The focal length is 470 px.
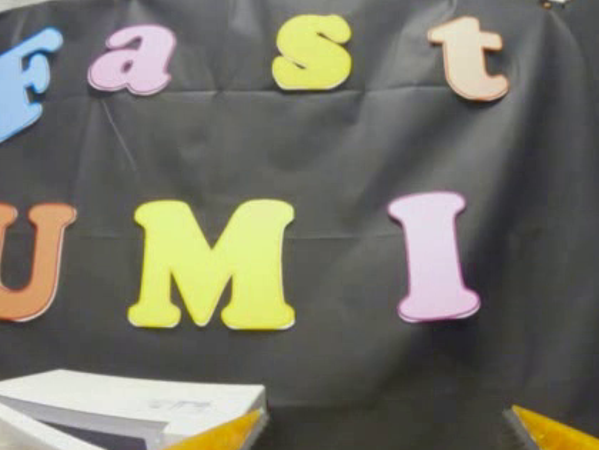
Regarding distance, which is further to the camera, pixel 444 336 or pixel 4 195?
pixel 4 195

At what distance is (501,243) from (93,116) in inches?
40.81

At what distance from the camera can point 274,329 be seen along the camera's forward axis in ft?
3.044

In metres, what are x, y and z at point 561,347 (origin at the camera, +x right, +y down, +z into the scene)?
(0.561, 0.305, 0.849)

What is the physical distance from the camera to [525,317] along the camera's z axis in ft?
2.921

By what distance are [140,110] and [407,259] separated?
2.457 feet

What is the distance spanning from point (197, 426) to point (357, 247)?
57.6 cm

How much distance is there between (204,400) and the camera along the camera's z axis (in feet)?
2.077

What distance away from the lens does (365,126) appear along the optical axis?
104.5 centimetres

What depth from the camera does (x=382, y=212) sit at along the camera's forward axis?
983 millimetres

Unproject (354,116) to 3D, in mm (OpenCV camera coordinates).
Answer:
(125, -292, 1058)

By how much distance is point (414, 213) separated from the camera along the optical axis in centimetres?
95.8

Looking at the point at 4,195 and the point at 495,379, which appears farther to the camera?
the point at 4,195

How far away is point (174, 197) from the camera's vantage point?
1013mm

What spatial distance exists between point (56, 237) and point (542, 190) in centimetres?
113.8

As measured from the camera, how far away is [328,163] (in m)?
1.032

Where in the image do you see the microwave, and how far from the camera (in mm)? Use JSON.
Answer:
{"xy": [101, 423], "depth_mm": 503}

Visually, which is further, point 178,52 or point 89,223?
point 178,52
